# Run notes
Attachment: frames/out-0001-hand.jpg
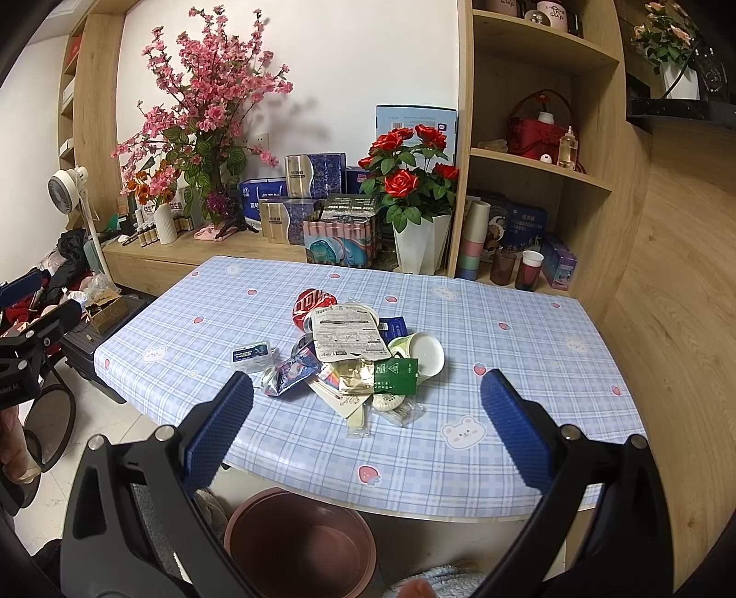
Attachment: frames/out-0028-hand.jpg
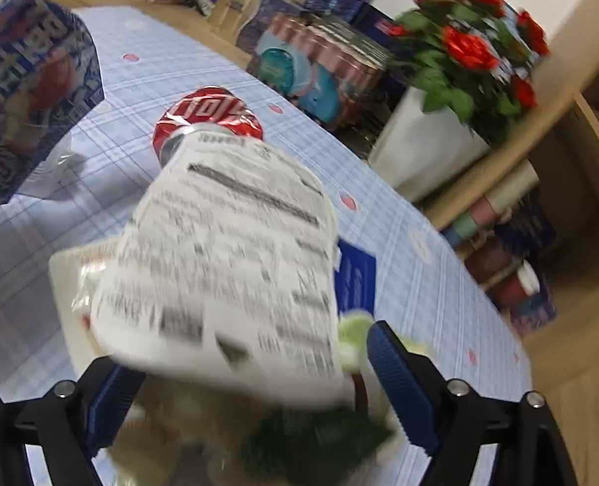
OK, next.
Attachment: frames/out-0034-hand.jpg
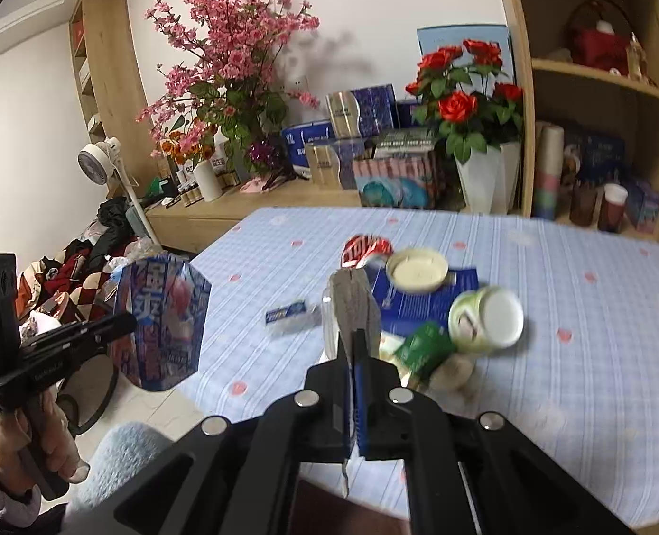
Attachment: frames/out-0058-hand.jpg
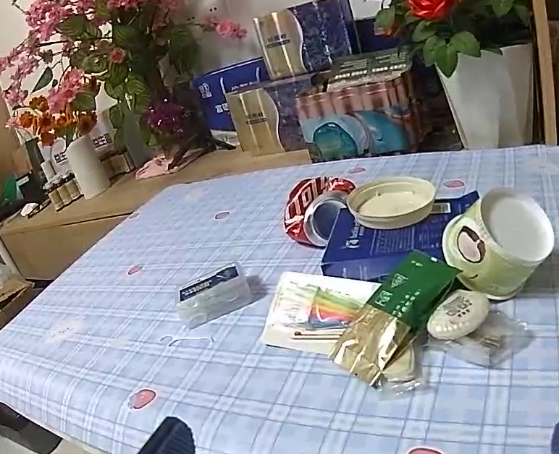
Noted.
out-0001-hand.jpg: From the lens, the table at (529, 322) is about 592 mm away.
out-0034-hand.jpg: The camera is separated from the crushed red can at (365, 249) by 497 mm.
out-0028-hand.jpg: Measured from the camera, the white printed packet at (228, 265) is 128 mm away.
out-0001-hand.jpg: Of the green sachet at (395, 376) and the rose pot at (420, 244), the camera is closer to the green sachet.
